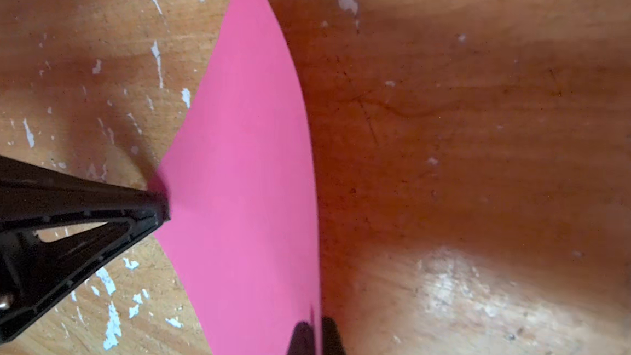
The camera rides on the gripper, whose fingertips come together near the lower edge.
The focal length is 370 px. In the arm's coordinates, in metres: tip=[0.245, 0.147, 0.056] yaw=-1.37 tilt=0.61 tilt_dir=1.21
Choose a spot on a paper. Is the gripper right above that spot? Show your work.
Paper: at (233, 137)
Where the gripper would land: (381, 263)
Offset right in the image ≈ -0.068 m
Offset up in the image ≈ 0.037 m
Image right, in the arm's axes = (cos(yaw), sin(yaw)) = (cos(-1.37), sin(-1.37)) = (0.199, -0.980)
Image up, in the arm's axes = (-sin(yaw), cos(yaw)) = (0.980, 0.199)
Move = offset right × image right + offset up × image up = -0.068 × (0.199, -0.980) + 0.037 × (0.980, 0.199) = (0.023, 0.074) m
Goal = tip + move = (0.245, 0.147) + (0.023, 0.074) = (0.268, 0.221) m
Distance to move = √(0.023² + 0.074²) = 0.077 m
Lined up (within 0.02 m)? 0.077 ≥ 0.02, so no
